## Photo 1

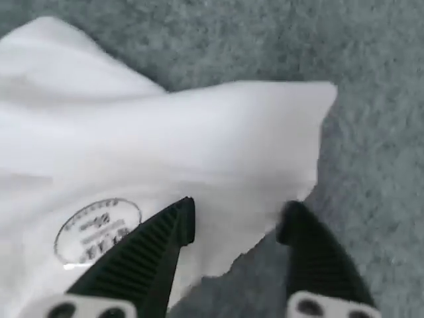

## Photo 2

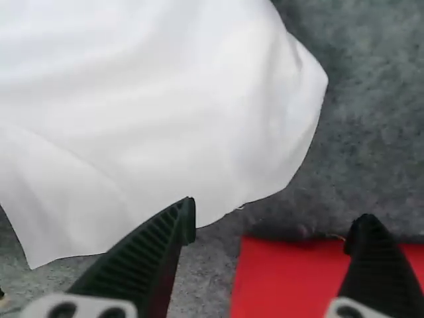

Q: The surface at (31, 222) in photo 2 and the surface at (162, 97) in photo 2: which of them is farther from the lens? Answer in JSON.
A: {"value": "surface at (31, 222) in photo 2"}
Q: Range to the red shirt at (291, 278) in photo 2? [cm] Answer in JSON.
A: {"value_cm": 18.8}
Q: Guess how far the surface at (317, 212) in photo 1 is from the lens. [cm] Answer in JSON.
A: {"value_cm": 17.5}
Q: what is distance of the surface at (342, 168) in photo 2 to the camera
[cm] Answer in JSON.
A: {"value_cm": 18.5}
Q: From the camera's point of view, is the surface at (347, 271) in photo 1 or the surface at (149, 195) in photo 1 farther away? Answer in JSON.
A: {"value": "surface at (149, 195) in photo 1"}
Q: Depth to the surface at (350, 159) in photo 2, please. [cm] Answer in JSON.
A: {"value_cm": 18.2}
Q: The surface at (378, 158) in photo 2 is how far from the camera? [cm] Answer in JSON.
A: {"value_cm": 18.2}
